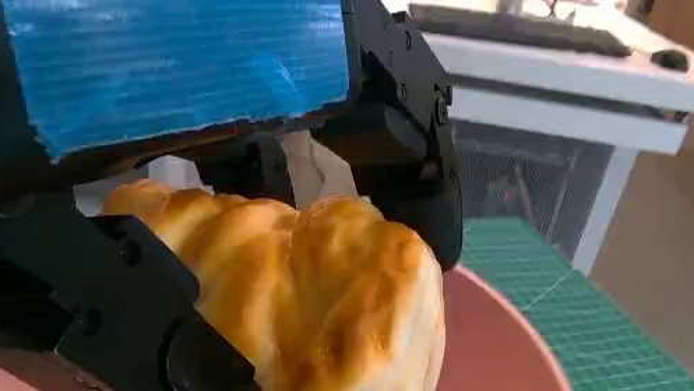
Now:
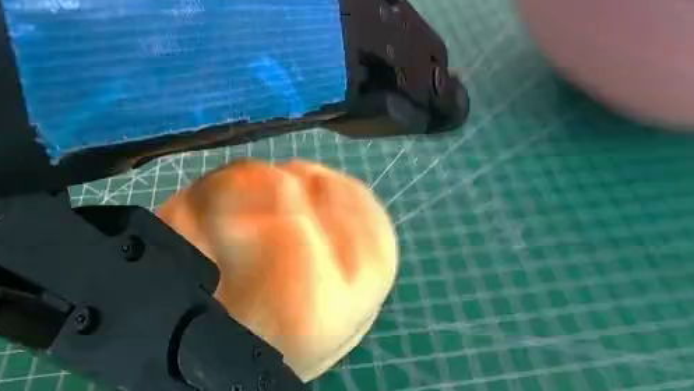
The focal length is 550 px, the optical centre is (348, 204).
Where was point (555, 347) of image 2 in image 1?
out of view
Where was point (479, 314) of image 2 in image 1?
out of view
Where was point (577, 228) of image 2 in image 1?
out of view
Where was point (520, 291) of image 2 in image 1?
out of view
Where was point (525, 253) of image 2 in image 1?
out of view
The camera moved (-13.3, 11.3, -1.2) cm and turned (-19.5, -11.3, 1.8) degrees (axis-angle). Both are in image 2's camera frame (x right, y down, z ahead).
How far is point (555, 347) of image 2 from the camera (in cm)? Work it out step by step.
Same point in image 1: out of view, so can't triangulate
Depth by eye ≈ 16.7 cm
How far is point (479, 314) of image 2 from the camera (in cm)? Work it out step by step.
Same point in image 1: out of view, so can't triangulate
Depth by eye ≈ 17.5 cm
